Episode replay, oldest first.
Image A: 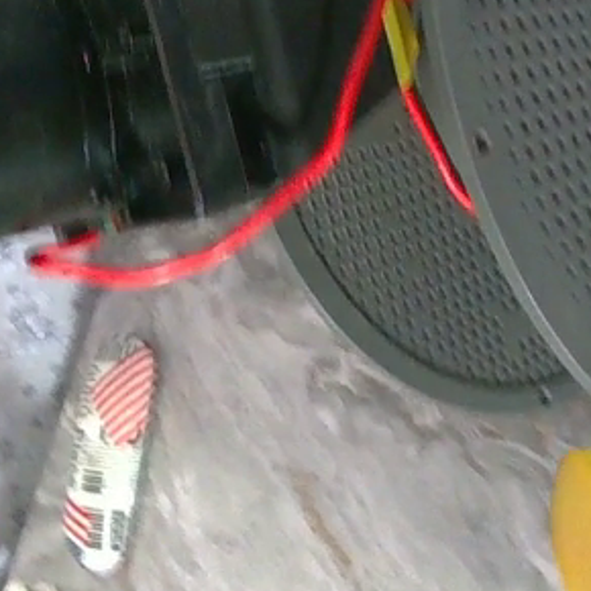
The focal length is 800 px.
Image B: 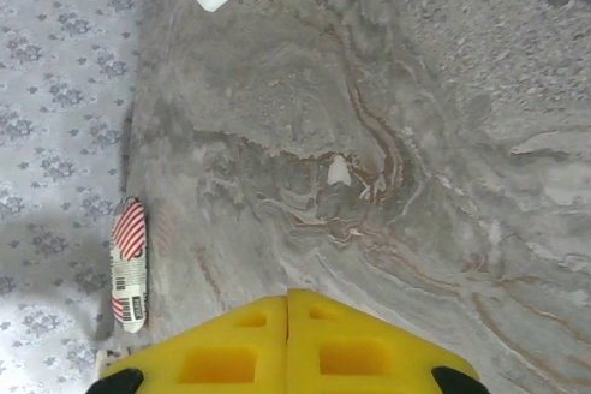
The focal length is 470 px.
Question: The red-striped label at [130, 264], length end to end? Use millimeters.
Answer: About 161mm.

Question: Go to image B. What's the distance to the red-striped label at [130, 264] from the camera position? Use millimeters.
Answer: About 566mm.

